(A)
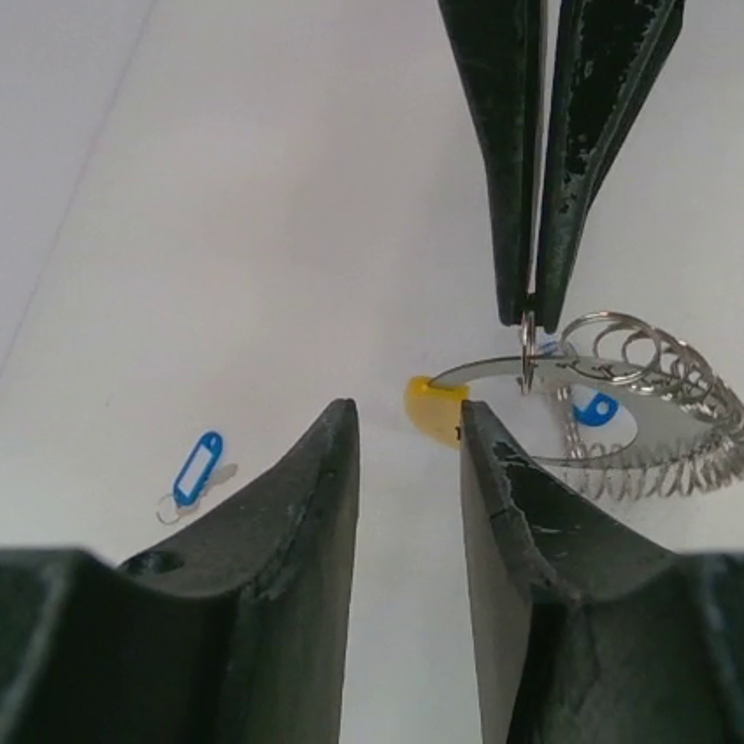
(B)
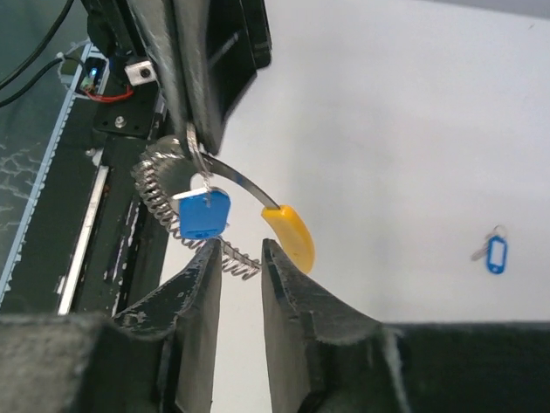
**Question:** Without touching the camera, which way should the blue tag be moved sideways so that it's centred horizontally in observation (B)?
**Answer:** Left.

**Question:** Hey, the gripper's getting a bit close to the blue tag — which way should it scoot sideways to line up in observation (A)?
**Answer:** Left.

